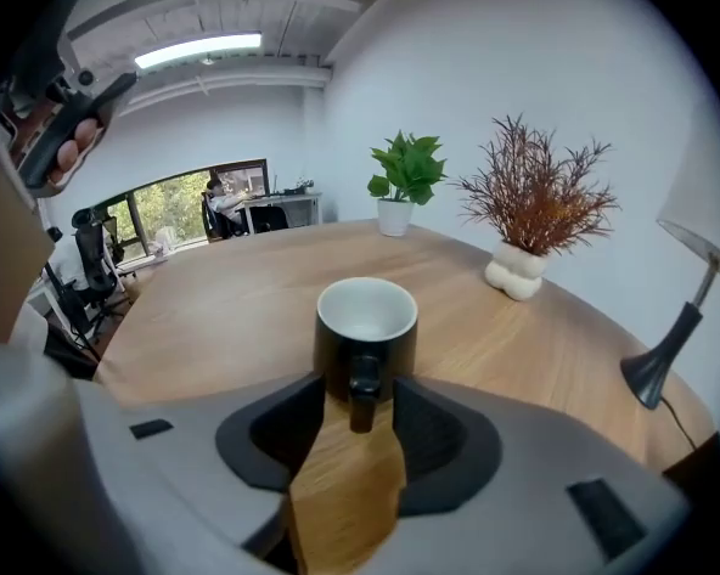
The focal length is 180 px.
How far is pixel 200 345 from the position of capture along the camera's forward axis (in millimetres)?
166

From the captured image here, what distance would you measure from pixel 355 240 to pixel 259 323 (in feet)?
1.132

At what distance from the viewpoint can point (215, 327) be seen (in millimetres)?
193

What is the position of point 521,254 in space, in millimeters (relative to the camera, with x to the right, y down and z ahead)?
(249, -50, 230)

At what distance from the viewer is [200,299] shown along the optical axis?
0.237m

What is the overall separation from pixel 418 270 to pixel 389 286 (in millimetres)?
211

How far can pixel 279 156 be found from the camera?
8.838 ft

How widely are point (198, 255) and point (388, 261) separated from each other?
1.626ft

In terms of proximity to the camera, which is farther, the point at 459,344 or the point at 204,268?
the point at 204,268

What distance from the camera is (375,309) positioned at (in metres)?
0.149

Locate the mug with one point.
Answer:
(366,326)

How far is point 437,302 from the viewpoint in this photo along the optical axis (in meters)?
0.255

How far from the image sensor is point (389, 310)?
0.146 metres

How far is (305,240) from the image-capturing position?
1.568ft

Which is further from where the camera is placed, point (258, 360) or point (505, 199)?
point (505, 199)

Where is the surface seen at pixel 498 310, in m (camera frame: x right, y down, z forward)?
(0.206, 0.035, 0.238)

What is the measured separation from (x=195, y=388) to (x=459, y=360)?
0.861ft

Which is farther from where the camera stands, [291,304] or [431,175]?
[431,175]
